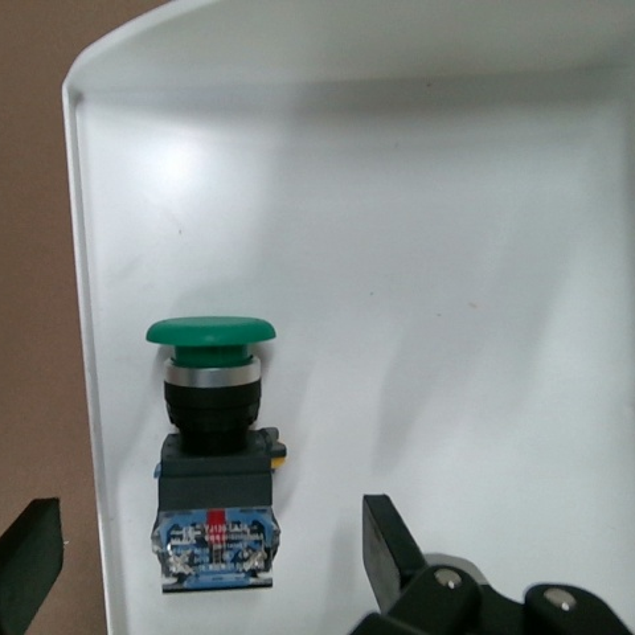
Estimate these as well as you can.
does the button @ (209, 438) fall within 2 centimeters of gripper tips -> no
